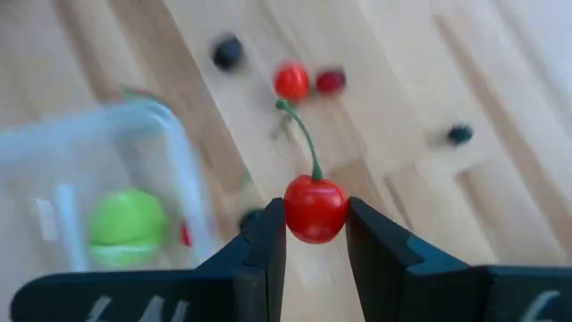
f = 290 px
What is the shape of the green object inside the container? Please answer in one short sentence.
The green object is roughly round.

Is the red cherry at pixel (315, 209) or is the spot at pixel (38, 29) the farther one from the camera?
That would be the spot at pixel (38, 29).

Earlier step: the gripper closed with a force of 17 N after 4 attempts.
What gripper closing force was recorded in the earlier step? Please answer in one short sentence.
The recorded closing force was 17 N.

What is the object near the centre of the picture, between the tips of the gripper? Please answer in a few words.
A red cherry, real or artificial

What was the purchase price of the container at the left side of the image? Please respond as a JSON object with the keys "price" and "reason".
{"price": null, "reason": "The price of the container cannot be determined from the photo."}

